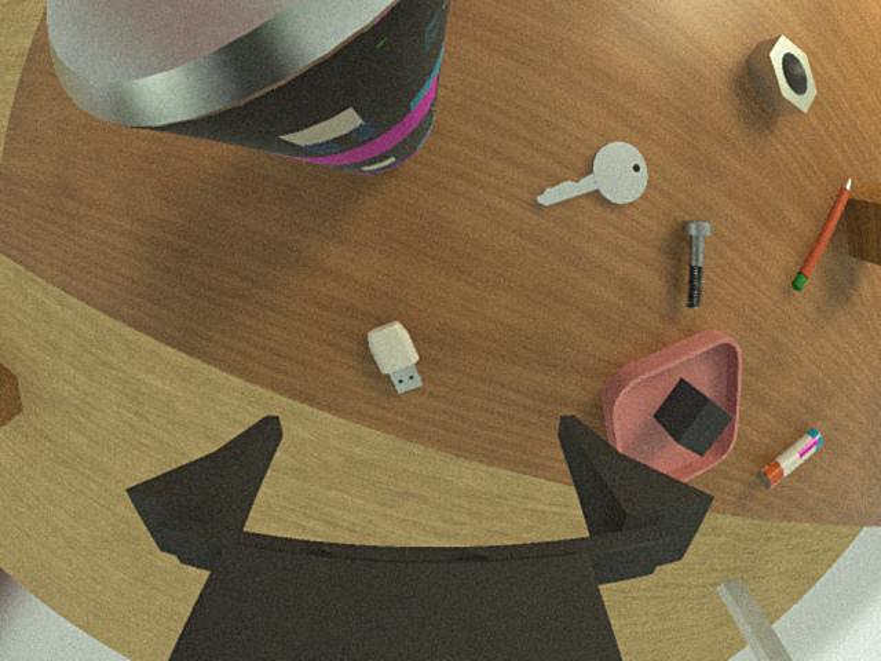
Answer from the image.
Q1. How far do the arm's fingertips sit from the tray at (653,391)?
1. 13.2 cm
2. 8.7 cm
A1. 1

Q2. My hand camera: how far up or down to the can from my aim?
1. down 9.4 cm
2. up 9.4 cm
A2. 2

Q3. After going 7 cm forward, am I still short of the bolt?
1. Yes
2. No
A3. 2

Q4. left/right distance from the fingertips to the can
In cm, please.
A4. left 0.6 cm

